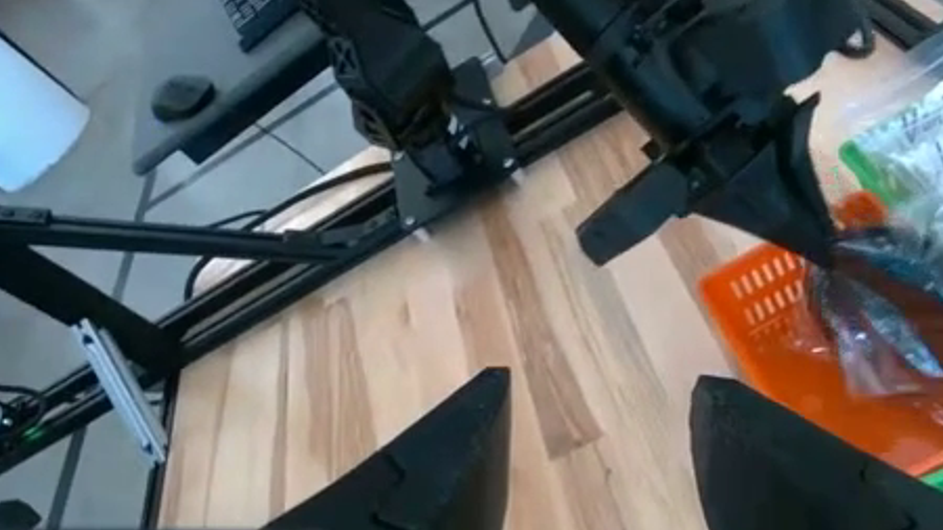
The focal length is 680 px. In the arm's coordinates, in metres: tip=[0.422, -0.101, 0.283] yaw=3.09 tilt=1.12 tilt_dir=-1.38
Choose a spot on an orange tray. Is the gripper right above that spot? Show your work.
Orange tray: pixel (768, 288)
Where the gripper would land: below the picture
Gap right in the picture ≈ 0.017 m
Gap up in the picture ≈ 0.207 m
Picture right, in the arm's axes = (cos(yaw), sin(yaw)) = (cos(3.09), sin(3.09)) = (-0.999, 0.052)
Picture up, in the arm's axes = (-sin(yaw), cos(yaw)) = (-0.052, -0.999)
Move = gap right · picture right + gap up · picture up = 0.017 · (-0.999, 0.052) + 0.207 · (-0.052, -0.999) = (-0.028, -0.206) m
New position = tip + move = (0.422, -0.101) + (-0.028, -0.206) = (0.394, -0.307) m
Length of the move = √((-0.028)² + (-0.206)²) = 0.208 m
Lined up (within 0.02 m)? 0.208 ≥ 0.02, so no
